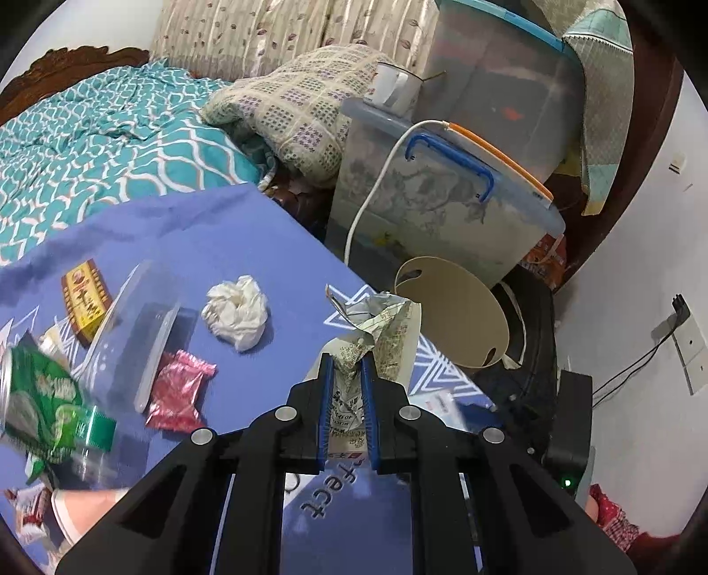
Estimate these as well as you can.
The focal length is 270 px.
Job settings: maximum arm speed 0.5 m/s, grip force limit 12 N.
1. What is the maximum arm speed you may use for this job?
My maximum arm speed for this job is 0.5 m/s.
2. Could you check if the blue tablecloth near (248,239) is closer to the camera than 0.64m? Answer yes or no.
Yes
3. The white crumpled tissue near (237,312) or pixel (463,104): which one is nearer the camera? Answer in a sentence.
Of the white crumpled tissue near (237,312) and pixel (463,104), the lower depth value goes to the white crumpled tissue near (237,312).
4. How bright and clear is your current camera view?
Well lit, slightly soft detail
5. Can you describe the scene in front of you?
I see a blue surface scattered with litter, including a green can, a clear plastic container, a small yellow and brown box and crumpled wrappers. Behind it are a bed with a teal and white patterned cover, a patterned pillow and stacked clear storage boxes. A round tan bin sits beside the blue surface, near a white wall.
6. Report the point-to-point distance between the beige bin near (452,310) and the pink wrapper near (177,392). Answer in a sentence.
Going straight from the beige bin near (452,310) to the pink wrapper near (177,392) covers 0.460m.
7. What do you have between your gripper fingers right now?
A crumpled piece of printed paper-like material is between my fingers.
